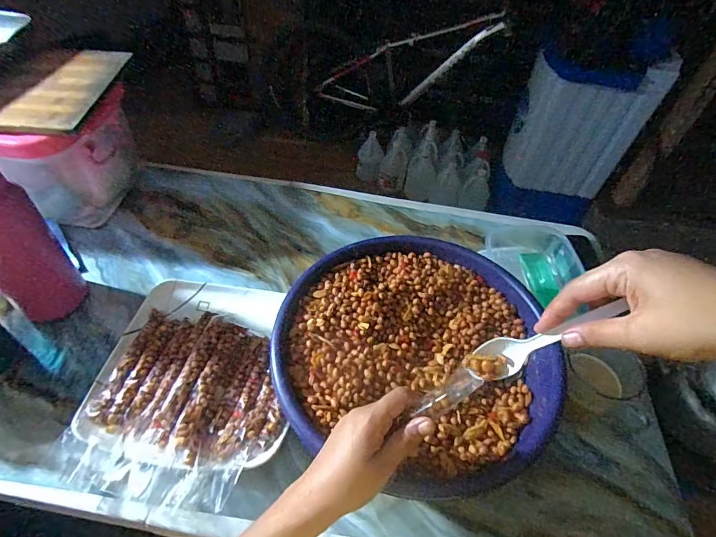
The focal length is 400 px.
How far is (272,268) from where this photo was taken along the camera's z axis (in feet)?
2.219

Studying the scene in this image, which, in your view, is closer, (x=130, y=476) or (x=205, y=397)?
(x=130, y=476)

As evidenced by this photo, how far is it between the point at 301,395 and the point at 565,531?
0.330m

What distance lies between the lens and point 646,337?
0.810 feet

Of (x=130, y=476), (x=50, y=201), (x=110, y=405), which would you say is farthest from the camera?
(x=50, y=201)

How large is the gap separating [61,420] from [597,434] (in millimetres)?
665

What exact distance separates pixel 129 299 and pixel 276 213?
0.933 ft

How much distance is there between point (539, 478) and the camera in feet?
1.507

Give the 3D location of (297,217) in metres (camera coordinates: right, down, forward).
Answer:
(-0.113, -0.095, 0.741)

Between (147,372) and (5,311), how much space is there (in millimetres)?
276

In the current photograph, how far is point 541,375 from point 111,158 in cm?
73.5

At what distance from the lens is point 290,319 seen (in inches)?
19.53

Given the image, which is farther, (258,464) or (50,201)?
(50,201)

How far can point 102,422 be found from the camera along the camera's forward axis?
470 mm

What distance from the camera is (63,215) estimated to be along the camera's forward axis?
681 mm

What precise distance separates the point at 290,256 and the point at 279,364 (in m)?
0.274

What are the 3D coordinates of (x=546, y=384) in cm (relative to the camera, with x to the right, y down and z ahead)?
(22.7, 13.9, 47.6)

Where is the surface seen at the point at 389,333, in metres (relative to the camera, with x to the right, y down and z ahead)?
(0.040, 0.083, 0.509)

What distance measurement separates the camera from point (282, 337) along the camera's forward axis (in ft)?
1.573

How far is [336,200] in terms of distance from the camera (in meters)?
0.770

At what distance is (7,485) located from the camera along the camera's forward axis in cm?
46.1

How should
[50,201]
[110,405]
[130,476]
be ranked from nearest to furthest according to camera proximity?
[130,476]
[110,405]
[50,201]

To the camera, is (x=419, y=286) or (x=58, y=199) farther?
(x=58, y=199)
